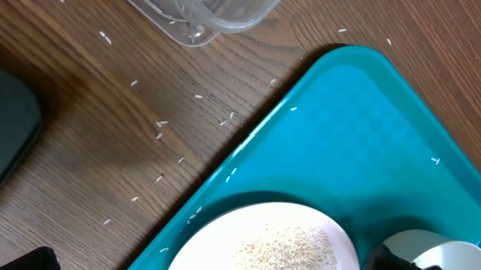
Operator: Along the gripper's pointing direction, would the tray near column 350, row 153 lie beyond a 10 in advance? Return a boolean.
Robot: False
Operator: is the tray on the gripper's right side
Return a boolean.
Robot: True
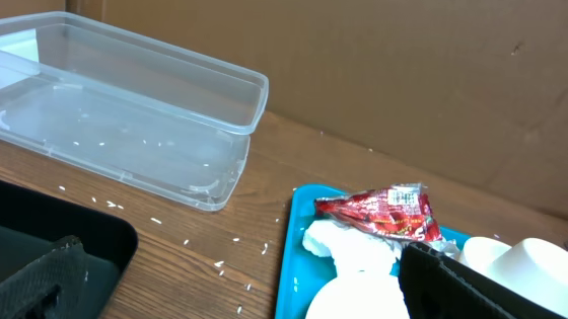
Operator: Along the gripper's pointing direction, would the tray near column 307, row 269 lie beyond a 10 in advance? Return a boolean.
Robot: False
Operator: is the tray near column 307, row 269 on the gripper's right side
Return a boolean.
Robot: True
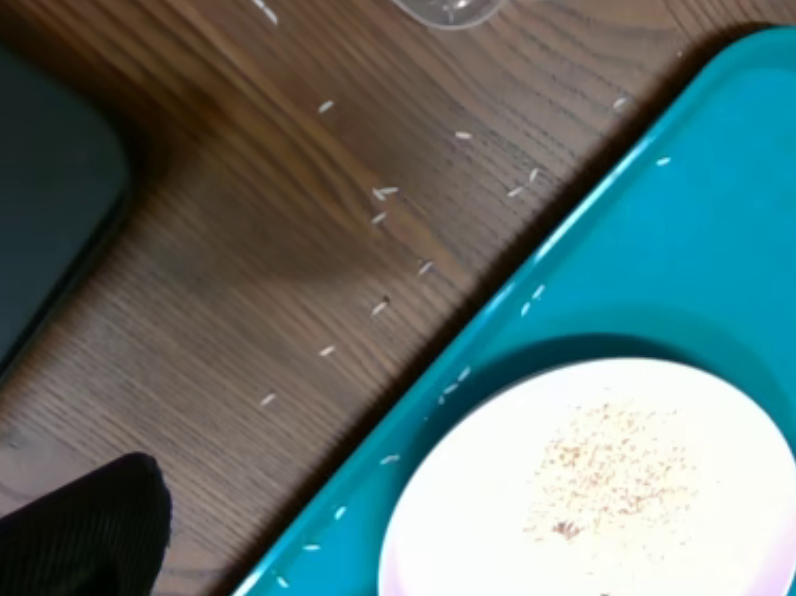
Operator: Along the gripper's pointing direction, would the tray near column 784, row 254 lie beyond a 4 in advance? Return a boolean.
Robot: True
Operator: is the tray on the gripper's right side
Return a boolean.
Robot: True
